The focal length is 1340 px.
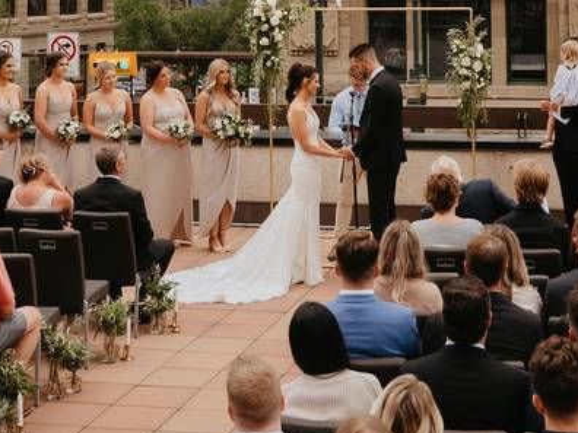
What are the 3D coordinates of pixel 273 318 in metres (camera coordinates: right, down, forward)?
(-0.14, 0.94, 12.26)

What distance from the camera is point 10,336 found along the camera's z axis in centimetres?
884

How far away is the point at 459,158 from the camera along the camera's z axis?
17.1 meters

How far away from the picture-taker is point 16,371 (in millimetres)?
8602

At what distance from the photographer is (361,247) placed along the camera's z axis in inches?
279

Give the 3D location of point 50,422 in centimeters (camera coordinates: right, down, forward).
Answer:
(-162, 139, 905)

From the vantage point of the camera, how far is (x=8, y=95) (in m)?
15.3

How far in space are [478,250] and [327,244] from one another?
8.33 m

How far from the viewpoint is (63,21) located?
66.7m

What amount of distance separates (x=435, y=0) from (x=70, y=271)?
21857 millimetres

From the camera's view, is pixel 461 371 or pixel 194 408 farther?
pixel 194 408

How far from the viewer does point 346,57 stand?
3024 cm

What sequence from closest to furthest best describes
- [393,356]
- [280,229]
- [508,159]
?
[393,356], [280,229], [508,159]

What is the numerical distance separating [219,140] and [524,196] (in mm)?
5903

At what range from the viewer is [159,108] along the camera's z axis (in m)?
15.1

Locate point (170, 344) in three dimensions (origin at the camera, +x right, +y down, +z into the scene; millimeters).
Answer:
(-1000, 1082, 11245)

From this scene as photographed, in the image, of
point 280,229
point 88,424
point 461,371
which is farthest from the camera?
point 280,229

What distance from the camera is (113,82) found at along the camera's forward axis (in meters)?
15.3

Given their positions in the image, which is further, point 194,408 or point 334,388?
point 194,408

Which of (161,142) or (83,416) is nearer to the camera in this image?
(83,416)

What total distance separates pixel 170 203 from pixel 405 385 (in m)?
10.8

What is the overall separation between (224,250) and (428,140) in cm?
358

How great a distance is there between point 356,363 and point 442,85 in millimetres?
24206
